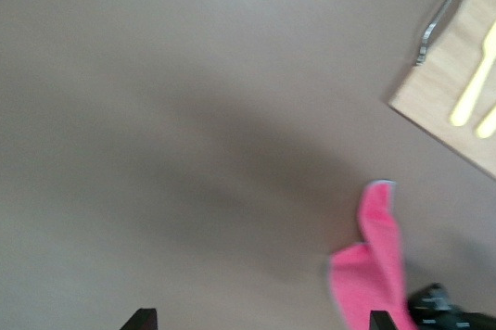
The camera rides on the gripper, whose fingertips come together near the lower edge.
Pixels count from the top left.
how far to the pink cloth at 365,278 from the fingertips
Answer in inches. Measured from the fingertips, the pink cloth at 365,278 is 17.5 inches away.
